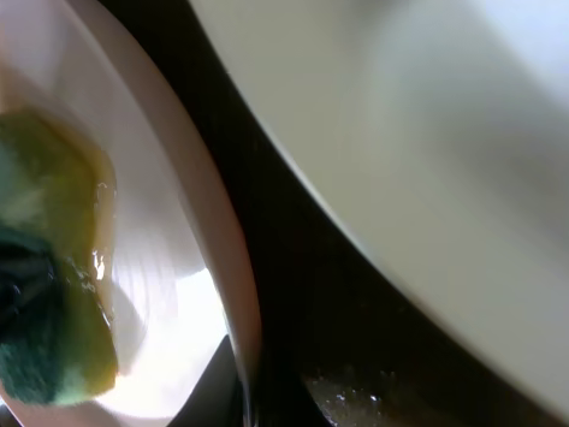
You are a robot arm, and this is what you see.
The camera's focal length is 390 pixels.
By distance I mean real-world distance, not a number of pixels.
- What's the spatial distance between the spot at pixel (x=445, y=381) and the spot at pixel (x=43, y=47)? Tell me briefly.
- Approximately 134 mm.
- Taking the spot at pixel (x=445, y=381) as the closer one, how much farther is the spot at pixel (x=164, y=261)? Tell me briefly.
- Around 31 mm, I think.
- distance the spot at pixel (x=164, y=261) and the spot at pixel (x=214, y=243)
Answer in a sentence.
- I get 30 mm.
